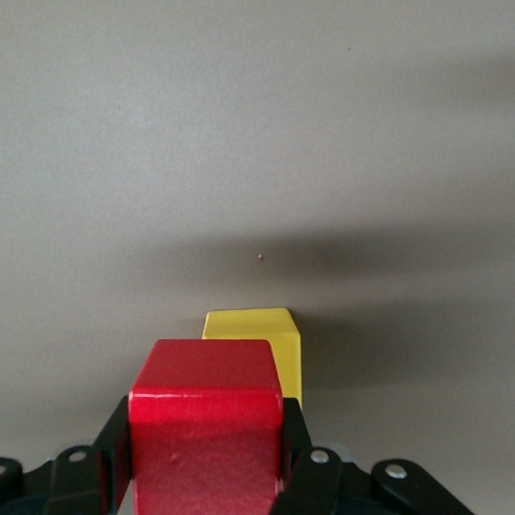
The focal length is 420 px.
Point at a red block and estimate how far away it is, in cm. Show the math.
Position in the image: (206, 415)
Edge pixels: (130, 427), (280, 427)
Span in pixels = 280 − 130 = 150 px
True span ≈ 4.9 cm
Distance from the camera = focal length × true span / span in pixels = 420 × 4.9 / 150 = 13.7 cm
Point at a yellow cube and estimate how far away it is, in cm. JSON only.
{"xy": [270, 324], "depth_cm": 21.8}
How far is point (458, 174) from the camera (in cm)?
23.1
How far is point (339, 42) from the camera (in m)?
0.22
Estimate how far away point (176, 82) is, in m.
0.22
